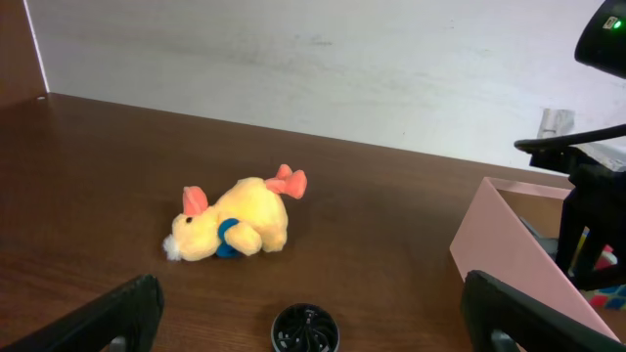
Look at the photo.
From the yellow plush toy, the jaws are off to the right as seen in the photo.
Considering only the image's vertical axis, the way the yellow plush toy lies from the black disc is up.
